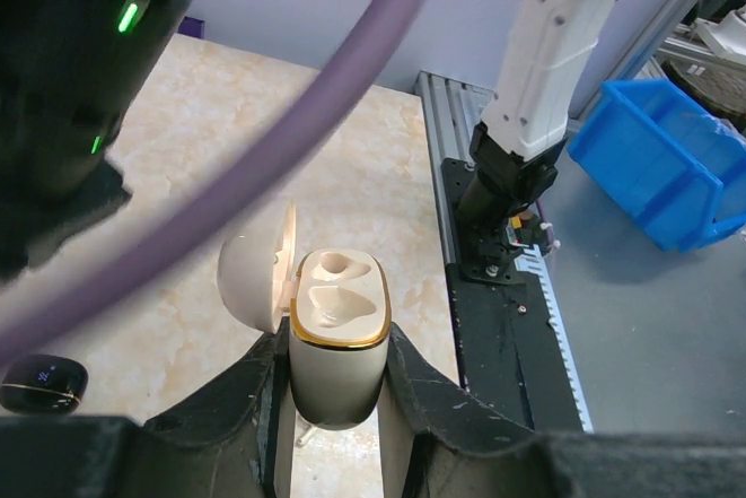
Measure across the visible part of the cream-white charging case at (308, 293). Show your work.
Real size ≈ 4.8 cm
Edge pixels: (254, 216), (378, 393)
Size in pixels = √((378 − 254)² + (393 − 216)²) = 216 px
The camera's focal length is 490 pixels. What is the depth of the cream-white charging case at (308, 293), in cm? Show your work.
Distance = focal length × real size / size in pixels = 490 × 4.8 / 216 = 10.9 cm
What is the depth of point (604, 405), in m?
0.48
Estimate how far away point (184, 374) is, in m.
0.40
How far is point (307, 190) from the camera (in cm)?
55.8
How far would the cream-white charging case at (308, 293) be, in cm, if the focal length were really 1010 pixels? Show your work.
Distance = focal length × real size / size in pixels = 1010 × 4.8 / 216 = 22.4 cm
